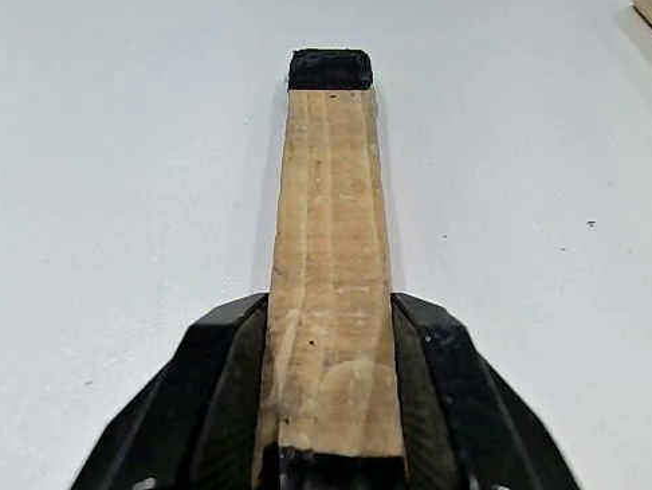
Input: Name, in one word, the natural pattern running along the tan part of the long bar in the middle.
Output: Grain
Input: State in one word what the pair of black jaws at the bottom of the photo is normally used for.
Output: Gripping
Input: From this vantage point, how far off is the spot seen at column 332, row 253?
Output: I'd say 10.3 cm.
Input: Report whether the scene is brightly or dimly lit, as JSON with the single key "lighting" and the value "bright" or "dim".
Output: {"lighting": "bright"}
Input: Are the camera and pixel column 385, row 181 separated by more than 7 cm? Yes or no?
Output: yes
